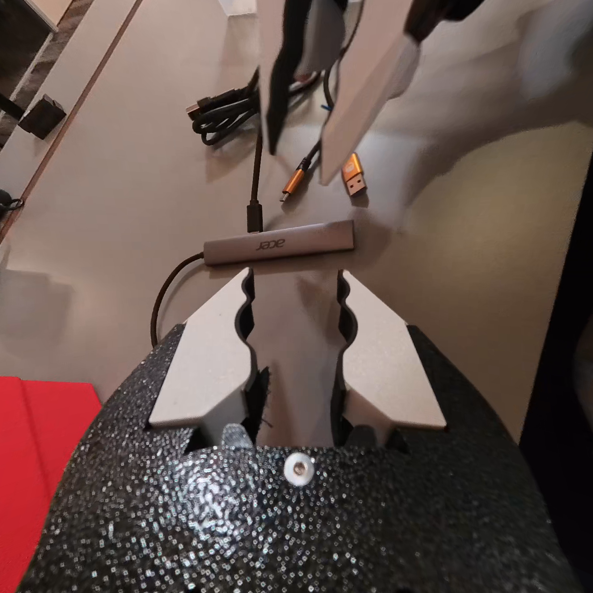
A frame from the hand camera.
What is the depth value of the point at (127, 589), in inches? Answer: 1.4 in
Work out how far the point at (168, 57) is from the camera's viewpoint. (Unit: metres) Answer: 0.326 m
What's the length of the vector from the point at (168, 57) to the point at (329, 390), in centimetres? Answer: 45.0 cm
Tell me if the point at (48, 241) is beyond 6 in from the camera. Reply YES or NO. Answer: YES
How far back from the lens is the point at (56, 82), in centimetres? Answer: 42.8 cm
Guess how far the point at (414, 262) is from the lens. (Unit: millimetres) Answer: 157 mm
